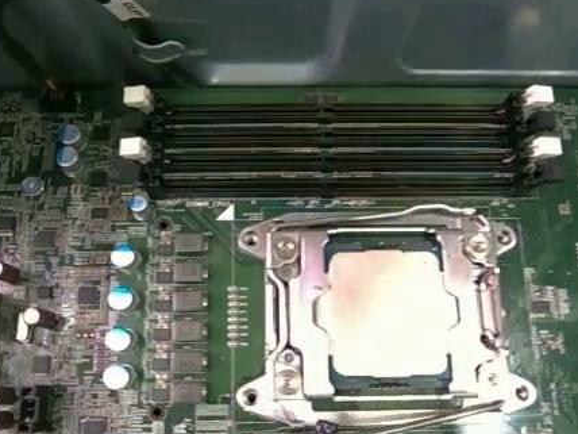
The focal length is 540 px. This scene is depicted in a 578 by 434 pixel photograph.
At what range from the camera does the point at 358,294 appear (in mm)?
187

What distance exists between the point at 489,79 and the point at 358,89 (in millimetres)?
52

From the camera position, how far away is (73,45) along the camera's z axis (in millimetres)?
190

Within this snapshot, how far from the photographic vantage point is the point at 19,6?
167 mm

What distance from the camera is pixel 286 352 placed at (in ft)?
0.601

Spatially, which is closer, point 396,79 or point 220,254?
point 220,254

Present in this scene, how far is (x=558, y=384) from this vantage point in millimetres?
188

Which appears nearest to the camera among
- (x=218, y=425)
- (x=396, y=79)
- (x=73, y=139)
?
(x=218, y=425)

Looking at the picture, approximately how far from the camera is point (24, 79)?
205 mm

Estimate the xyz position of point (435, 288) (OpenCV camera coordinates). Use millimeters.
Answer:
(51, 25, 189)

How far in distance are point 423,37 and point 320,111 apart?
0.147 ft

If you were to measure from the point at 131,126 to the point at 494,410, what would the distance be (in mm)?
161

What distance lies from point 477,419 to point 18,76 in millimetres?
209

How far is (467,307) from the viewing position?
0.616ft

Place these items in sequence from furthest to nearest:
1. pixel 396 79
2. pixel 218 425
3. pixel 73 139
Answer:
pixel 396 79, pixel 73 139, pixel 218 425

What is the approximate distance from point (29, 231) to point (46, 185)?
0.061 ft

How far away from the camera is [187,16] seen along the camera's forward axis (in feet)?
0.602

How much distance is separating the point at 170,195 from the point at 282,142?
0.154ft

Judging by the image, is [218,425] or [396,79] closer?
[218,425]

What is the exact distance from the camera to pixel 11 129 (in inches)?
8.14

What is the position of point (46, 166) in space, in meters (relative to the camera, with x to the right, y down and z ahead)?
(-0.093, -0.019, 0.203)

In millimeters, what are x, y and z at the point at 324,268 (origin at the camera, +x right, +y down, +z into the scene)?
(13, 18, 191)
